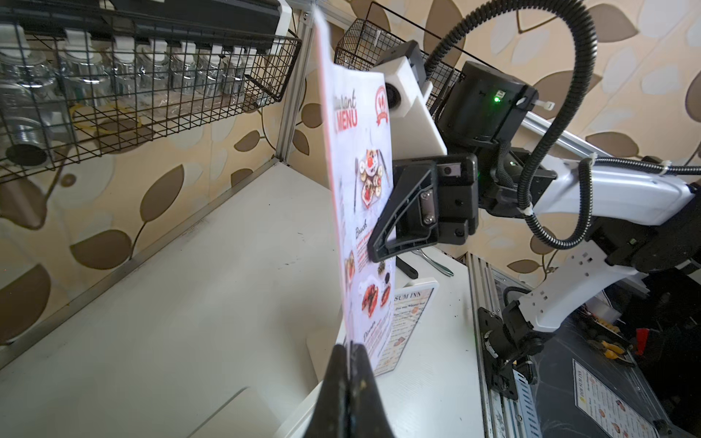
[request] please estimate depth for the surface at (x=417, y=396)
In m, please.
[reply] 0.462 m
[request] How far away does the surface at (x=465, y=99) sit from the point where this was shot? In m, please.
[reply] 0.245 m
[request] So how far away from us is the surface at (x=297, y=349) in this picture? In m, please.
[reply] 0.442 m
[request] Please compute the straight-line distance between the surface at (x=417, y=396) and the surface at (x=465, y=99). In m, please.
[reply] 0.481 m
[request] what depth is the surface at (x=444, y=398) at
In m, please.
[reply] 0.479 m
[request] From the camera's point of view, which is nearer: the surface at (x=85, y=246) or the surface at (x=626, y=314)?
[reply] The surface at (x=85, y=246)
